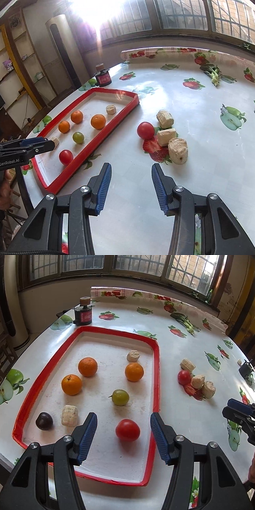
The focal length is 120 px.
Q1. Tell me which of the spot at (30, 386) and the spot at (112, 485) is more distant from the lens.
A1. the spot at (30, 386)

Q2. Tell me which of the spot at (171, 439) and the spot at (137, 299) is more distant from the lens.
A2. the spot at (137, 299)

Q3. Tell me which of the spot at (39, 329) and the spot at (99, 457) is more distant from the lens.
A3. the spot at (39, 329)

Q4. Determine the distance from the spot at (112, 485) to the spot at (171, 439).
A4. about 4.8 inches

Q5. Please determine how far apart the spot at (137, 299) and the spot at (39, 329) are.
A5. about 70.3 inches

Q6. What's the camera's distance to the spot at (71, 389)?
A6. about 6.9 inches

